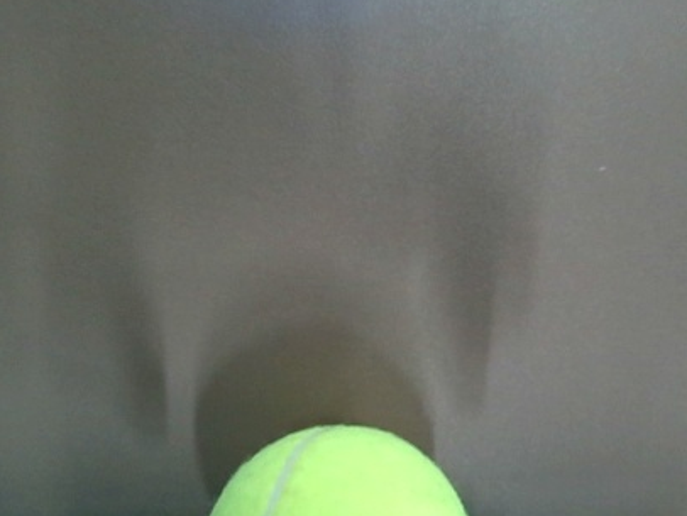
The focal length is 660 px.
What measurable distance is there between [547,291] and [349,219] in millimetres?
61

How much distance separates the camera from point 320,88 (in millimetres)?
176

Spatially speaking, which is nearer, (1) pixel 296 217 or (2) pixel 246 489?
(2) pixel 246 489

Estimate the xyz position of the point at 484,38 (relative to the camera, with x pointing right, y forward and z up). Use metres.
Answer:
(0.038, 0.175, 0.058)

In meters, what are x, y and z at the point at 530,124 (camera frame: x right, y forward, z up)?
(0.051, 0.179, 0.037)

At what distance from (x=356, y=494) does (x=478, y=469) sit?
62 millimetres

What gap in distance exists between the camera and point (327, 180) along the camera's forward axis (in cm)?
17.9

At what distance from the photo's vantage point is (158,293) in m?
0.182

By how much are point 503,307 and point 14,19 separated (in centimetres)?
14.6

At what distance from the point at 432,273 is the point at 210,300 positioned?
0.202 ft

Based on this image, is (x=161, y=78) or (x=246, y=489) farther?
(x=161, y=78)

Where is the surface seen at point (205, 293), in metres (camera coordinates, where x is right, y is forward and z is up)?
(-0.037, 0.182, -0.010)

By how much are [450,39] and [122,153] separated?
9.0 centimetres

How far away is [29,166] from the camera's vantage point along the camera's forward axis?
17.6 centimetres

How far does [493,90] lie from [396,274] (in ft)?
0.185

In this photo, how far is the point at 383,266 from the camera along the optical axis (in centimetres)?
18.3

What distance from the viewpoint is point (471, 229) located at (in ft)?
0.598

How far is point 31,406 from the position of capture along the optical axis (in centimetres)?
18.5

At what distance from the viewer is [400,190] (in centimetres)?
18.0

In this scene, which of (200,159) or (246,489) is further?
(200,159)

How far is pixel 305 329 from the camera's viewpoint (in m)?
0.184
